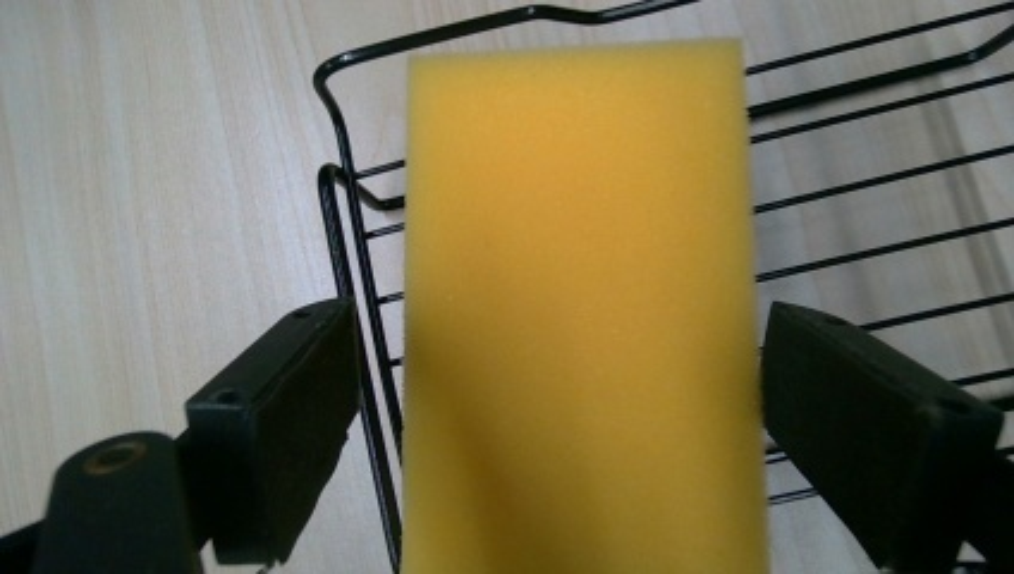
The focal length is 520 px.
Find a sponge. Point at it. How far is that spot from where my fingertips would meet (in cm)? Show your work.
Where the fingertips would meet: at (547, 317), depth: about 11.2 cm
Sponge: at (579, 297), depth: about 10.3 cm
Ahead = object depth - fingertip depth = 10.3 - 11.2 = -0.9 cm
Right of the fingertips: about 0.6 cm
Down from the fingertips: about -0.4 cm
Distance = sqrt(ahead^2 + right^2 + down^2) = sqrt((-0.9)^2 + 0.6^2 + (-0.4)^2) = 1.2 cm
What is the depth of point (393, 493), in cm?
13.4
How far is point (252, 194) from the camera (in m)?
0.184
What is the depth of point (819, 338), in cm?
7.7
